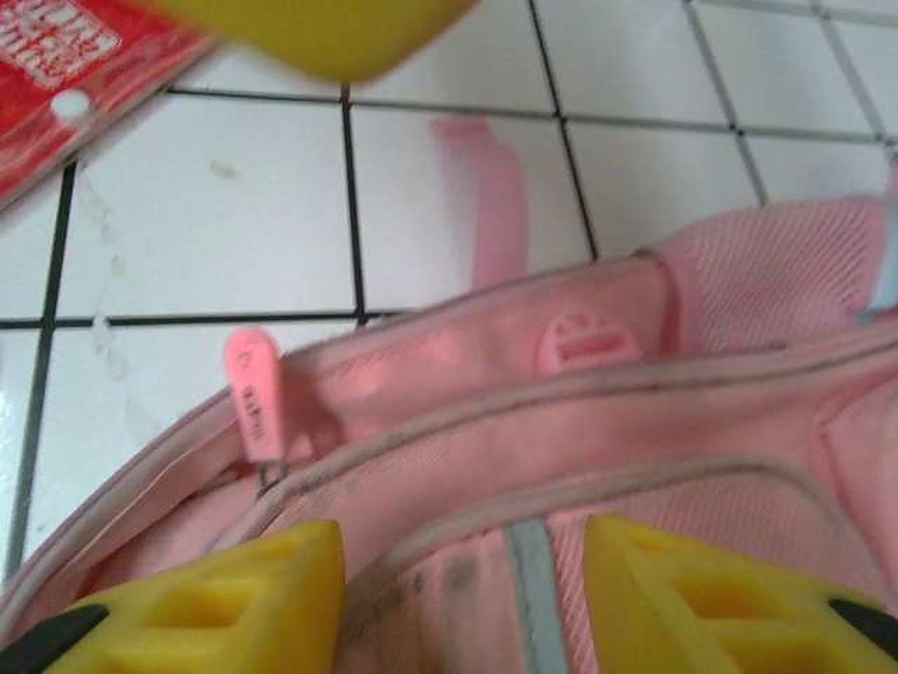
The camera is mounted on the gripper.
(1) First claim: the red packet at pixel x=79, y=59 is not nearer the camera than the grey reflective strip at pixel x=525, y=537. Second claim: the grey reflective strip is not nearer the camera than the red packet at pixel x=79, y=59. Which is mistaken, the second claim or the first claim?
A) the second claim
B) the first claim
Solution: A
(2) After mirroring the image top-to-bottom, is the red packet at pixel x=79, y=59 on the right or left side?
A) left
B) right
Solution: A
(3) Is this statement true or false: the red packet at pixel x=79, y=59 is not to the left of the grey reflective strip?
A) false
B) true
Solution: A
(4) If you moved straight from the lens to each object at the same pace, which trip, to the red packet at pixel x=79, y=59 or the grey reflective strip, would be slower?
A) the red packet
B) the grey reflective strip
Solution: A
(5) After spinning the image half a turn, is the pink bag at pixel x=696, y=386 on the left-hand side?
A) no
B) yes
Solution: B
